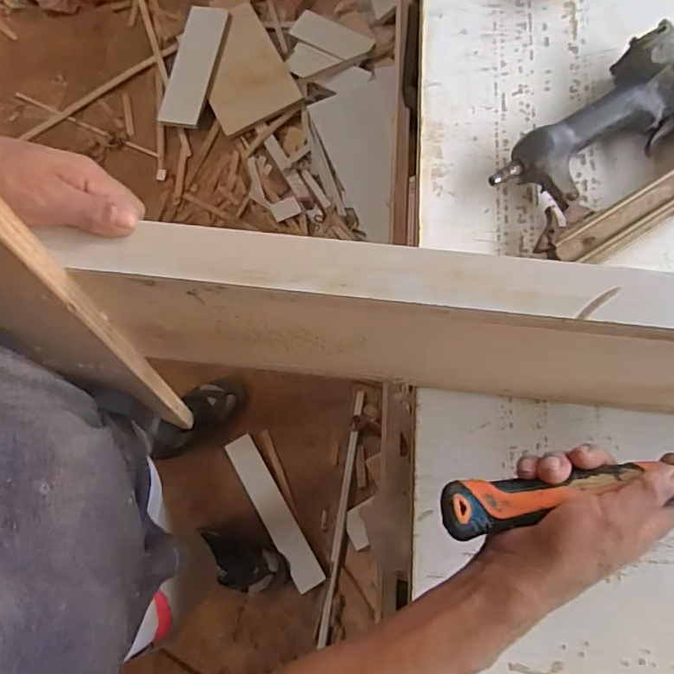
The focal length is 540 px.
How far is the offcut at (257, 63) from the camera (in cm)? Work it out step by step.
Opposite edges: (229, 11), (286, 111)
Real span: about 30.7 cm
Apparent span = sqrt((286 - 229)^2 + (111 - 11)^2) = 115 px
Depth = focal length * real span / apparent span = 540 * 30.7 / 115 = 144.2 cm
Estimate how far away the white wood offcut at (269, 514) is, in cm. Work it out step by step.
Opposite edges: (235, 439), (315, 589)
Real span: about 37.5 cm
Apparent span = sqrt((315 - 235)^2 + (589 - 439)^2) = 170 px
Depth = focal length * real span / apparent span = 540 * 37.5 / 170 = 119.1 cm
